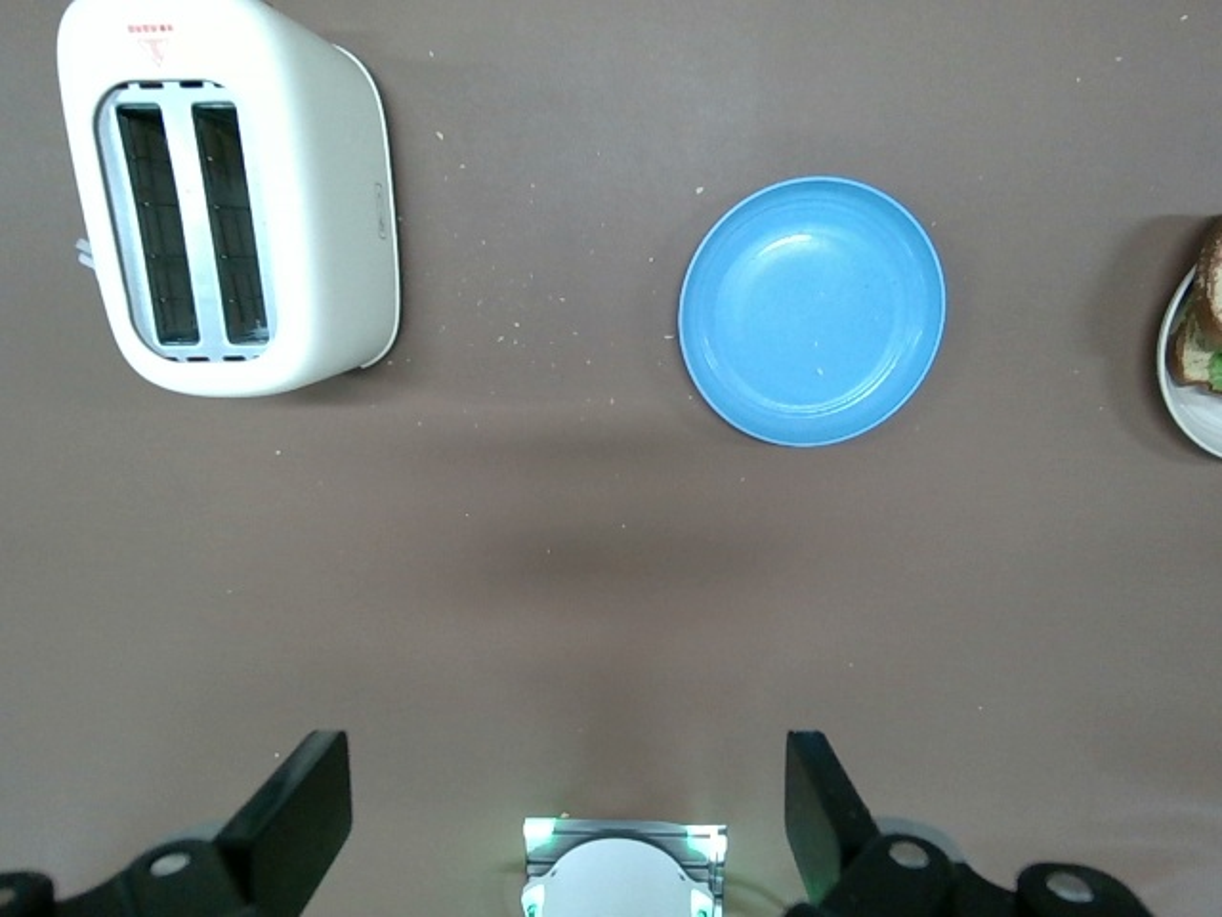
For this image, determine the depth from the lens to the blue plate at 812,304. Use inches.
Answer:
22.2 inches.
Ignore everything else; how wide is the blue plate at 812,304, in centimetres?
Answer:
19.6 centimetres.
